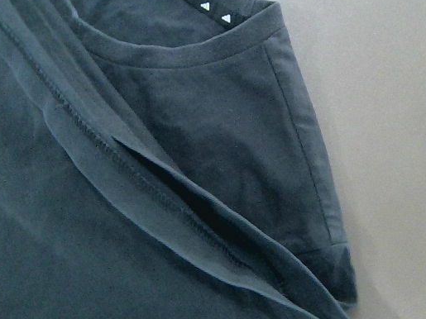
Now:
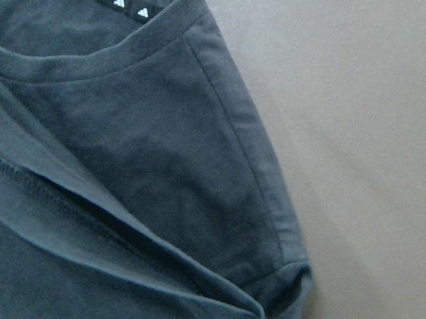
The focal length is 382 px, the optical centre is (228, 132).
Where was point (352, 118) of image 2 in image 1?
[394, 131]
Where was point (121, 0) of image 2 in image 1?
[207, 4]
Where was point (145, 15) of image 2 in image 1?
[228, 20]
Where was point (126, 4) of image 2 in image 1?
[212, 8]
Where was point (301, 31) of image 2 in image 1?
[360, 52]
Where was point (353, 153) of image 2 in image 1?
[391, 160]
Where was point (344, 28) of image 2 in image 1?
[397, 54]
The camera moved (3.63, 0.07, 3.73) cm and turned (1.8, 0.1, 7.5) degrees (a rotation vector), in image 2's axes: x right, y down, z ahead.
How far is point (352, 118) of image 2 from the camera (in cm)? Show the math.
Match in image 1: (394, 131)
Lens distortion: small
With the camera's turn undone = (394, 131) rotated by (-1.8, -0.1, -7.5) degrees = (392, 121)
Parallax in x = 392 - 352 = 40 px
Pixels from centre = 392 - 228 = 164 px
Depth = (focal length * move right - pixels from centre * move ahead) / parallax = (382 * 3.63 - 164 * 3.73) / 40 = (1386.66 - 611.72) / 40 = 774.94 / 40 = 19.4 cm
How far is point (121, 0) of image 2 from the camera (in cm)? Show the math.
Match in image 1: (207, 4)
Lens distortion: small
With the camera's turn undone = (207, 4) rotated by (-1.8, -0.1, -7.5) degrees = (191, 21)
Parallax in x = 191 - 121 = 70 px
Pixels from centre = 191 - 228 = -37 px
Depth = (focal length * move right - pixels from centre * move ahead) / parallax = (382 * 3.63 - (-37) * 3.73) / 70 = (1386.66 - (-138.01)) / 70 = 1524.67 / 70 = 21.8 cm
